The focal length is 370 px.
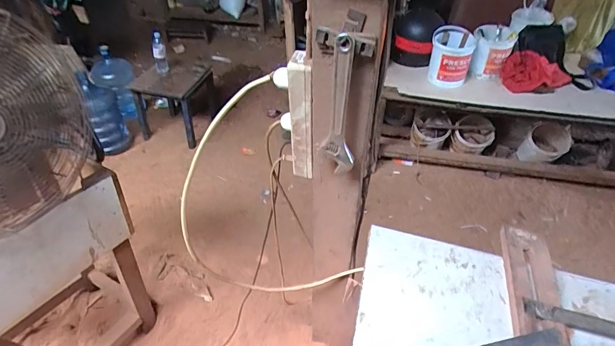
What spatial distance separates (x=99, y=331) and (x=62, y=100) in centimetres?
92.1

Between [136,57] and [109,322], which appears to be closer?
[109,322]

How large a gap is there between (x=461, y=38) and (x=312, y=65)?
1041 mm

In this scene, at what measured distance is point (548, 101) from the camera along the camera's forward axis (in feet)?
5.020

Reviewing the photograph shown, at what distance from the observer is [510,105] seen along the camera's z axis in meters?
1.575

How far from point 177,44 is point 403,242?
7.812ft

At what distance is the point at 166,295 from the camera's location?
1.482 m

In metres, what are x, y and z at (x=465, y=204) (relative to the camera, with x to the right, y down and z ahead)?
(0.736, 0.146, 1.733)

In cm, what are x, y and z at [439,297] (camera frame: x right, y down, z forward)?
(22.2, 20.9, 62.5)

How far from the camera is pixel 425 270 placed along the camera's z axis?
0.657 m

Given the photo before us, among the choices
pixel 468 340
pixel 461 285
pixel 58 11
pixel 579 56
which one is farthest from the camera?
pixel 58 11

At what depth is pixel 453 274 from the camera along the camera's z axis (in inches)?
25.62

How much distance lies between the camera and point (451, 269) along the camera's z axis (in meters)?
0.657

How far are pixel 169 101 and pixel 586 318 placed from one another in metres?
2.105

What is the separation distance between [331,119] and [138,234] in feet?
4.636

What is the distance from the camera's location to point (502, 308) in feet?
1.998

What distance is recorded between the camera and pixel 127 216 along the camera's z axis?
1063 millimetres

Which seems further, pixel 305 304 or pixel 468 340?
pixel 305 304

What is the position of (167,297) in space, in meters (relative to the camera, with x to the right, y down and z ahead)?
(-0.557, 0.493, 1.480)

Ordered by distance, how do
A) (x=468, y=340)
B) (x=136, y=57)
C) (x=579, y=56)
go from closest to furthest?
(x=468, y=340) < (x=579, y=56) < (x=136, y=57)

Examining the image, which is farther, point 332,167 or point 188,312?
point 188,312

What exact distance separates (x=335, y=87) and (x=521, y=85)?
4.231ft

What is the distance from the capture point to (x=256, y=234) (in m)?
1.713
